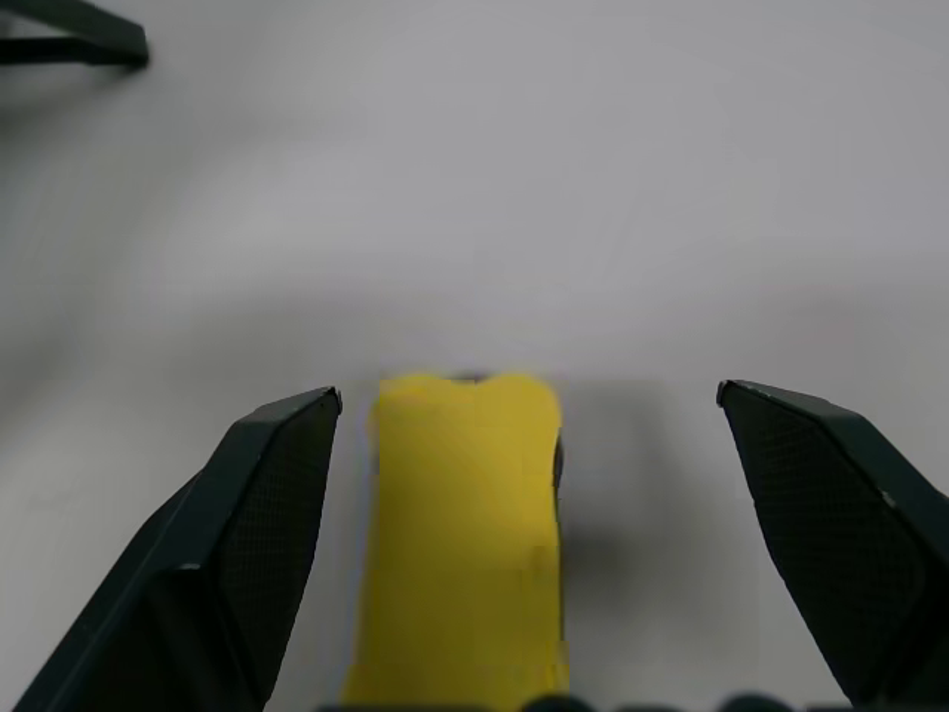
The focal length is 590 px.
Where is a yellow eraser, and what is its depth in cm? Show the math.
Location: (460, 536)
Edges: (366, 542), (558, 542)
Apparent size = 558 − 366 = 192 px
True size ≈ 3.1 cm
Distance from the camera = focal length × true size / apparent size = 590 × 3.1 / 192 = 9.5 cm
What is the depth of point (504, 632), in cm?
8.9
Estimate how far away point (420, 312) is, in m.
0.132
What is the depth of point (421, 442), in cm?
10.4
